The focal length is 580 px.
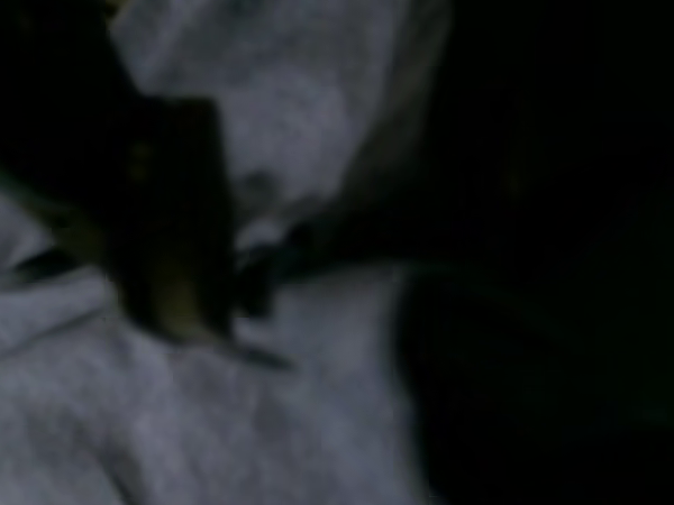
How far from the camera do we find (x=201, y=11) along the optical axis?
0.464ft

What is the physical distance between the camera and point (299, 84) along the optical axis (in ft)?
0.408

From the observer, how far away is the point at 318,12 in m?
0.123

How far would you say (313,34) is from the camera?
12.3 centimetres

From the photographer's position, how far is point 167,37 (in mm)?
150

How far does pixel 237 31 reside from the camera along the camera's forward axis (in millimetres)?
137

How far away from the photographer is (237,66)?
0.452 ft

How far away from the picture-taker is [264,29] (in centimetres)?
13.3

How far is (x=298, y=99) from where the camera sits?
12.4 centimetres
